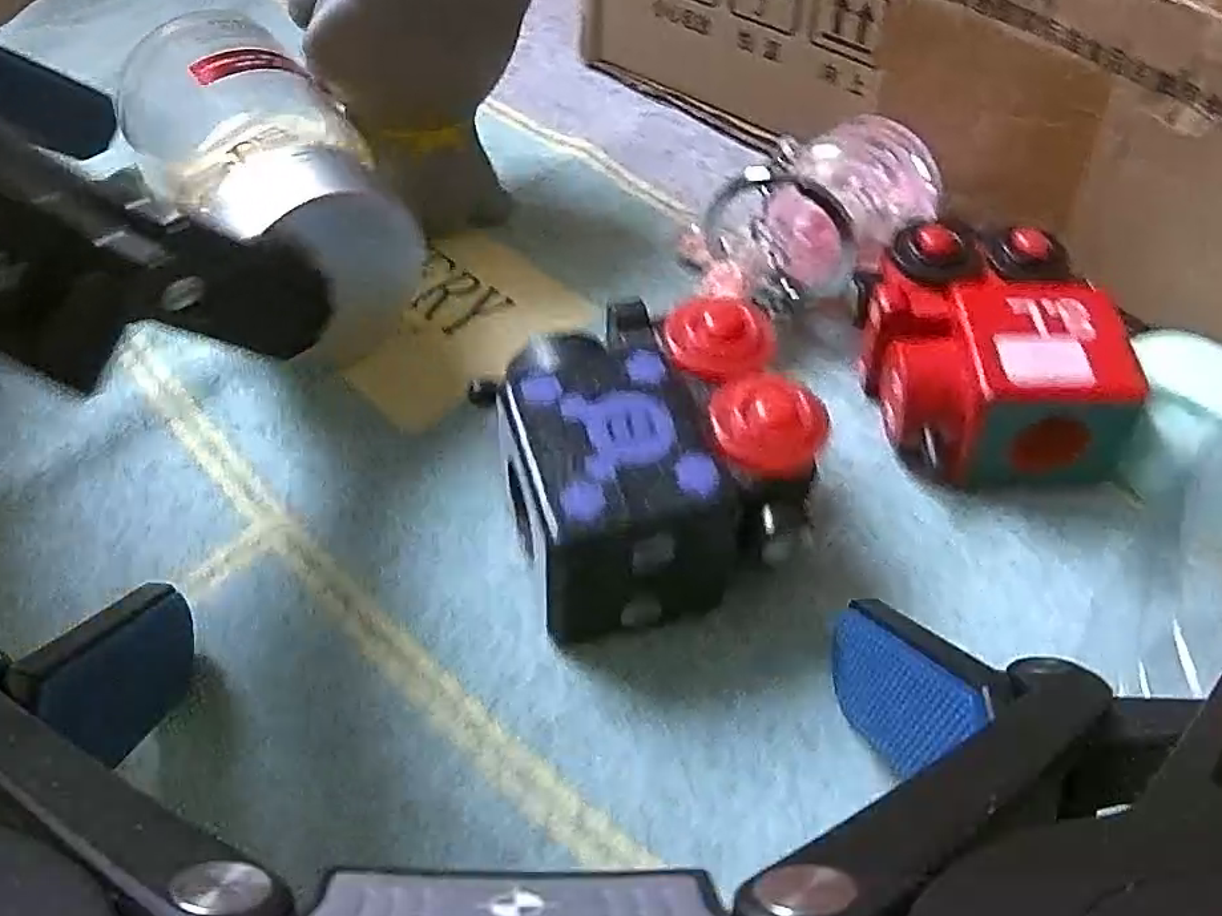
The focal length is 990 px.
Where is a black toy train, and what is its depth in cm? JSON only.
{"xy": [664, 454], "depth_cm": 14.5}
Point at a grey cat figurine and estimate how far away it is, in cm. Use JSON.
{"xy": [412, 15], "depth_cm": 19.1}
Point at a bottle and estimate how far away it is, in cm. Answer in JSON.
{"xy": [234, 134], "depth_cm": 17.9}
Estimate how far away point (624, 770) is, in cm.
13.7
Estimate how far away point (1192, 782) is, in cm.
6.0
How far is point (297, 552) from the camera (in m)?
0.164
